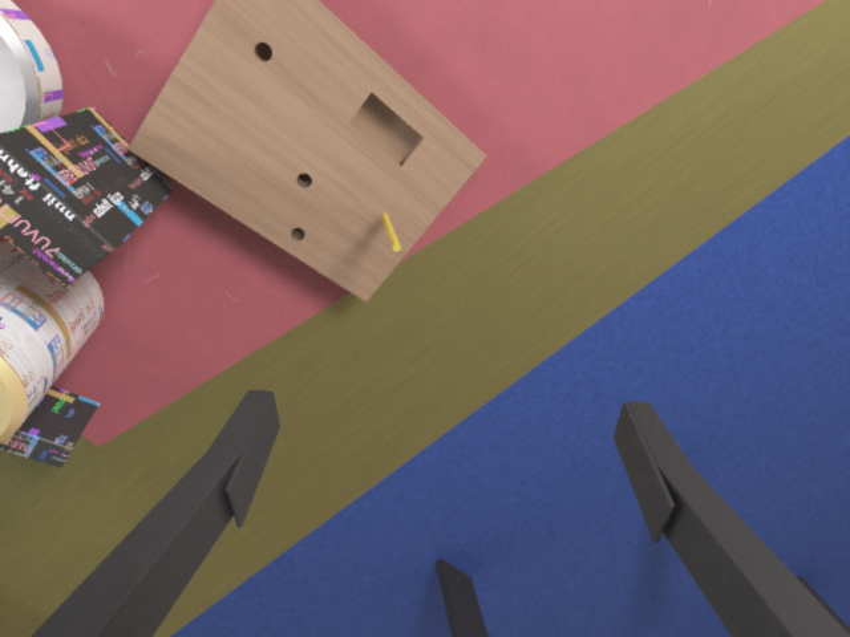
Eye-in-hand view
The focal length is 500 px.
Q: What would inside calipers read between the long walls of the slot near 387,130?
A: 2.2 cm
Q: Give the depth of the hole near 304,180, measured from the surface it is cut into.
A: 1.6 cm
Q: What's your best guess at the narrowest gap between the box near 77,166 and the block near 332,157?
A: 0.4 cm
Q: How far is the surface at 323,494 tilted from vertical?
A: 90 degrees
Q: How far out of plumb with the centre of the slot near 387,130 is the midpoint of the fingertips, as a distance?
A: 3.3 cm
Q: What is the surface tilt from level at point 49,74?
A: 90 degrees
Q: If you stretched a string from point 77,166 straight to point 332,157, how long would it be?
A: 12.6 cm
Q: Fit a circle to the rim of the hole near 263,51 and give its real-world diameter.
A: 0.9 cm
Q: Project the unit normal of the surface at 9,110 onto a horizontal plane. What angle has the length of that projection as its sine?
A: 0 degrees
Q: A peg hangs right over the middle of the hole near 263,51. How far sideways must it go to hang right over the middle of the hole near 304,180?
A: 6.9 cm
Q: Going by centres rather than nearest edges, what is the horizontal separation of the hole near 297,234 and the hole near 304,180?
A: 3.4 cm
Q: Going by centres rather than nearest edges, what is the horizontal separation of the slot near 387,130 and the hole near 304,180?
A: 5.7 cm
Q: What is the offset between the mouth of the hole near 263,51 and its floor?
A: 1.3 cm
